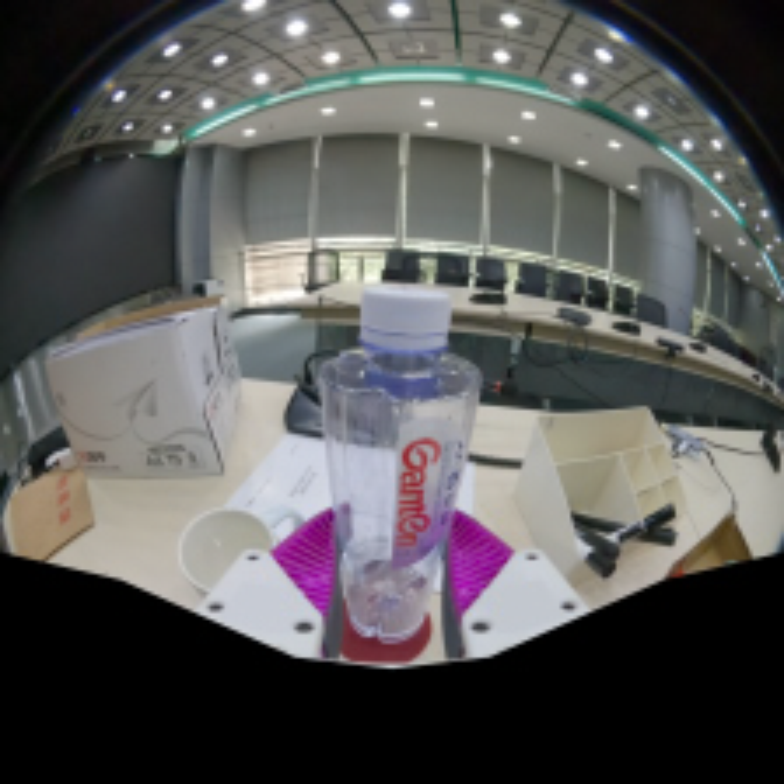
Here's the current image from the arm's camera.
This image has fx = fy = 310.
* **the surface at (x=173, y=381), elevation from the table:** 0.152 m
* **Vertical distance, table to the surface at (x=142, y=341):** 0.207 m
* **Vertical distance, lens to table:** 0.282 m
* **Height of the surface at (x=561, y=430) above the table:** 0.100 m
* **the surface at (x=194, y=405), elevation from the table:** 0.115 m
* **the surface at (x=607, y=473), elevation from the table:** 0.068 m
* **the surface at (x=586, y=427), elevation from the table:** 0.101 m
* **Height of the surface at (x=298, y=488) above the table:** 0.000 m
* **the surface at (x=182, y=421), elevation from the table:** 0.097 m
